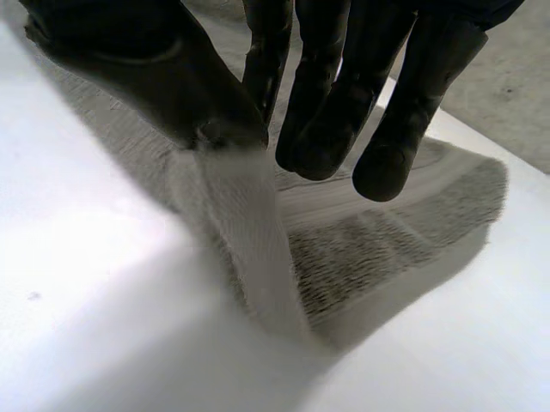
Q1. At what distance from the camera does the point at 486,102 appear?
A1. about 57.3 centimeters

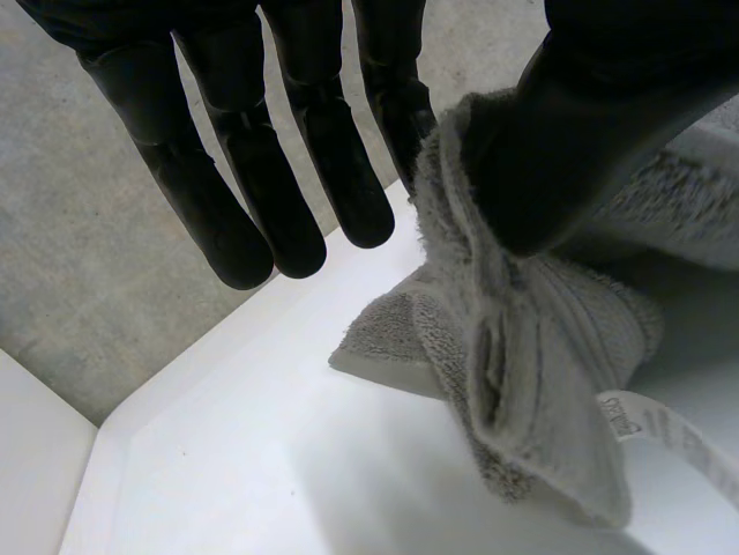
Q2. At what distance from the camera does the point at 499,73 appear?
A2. about 79.5 centimeters

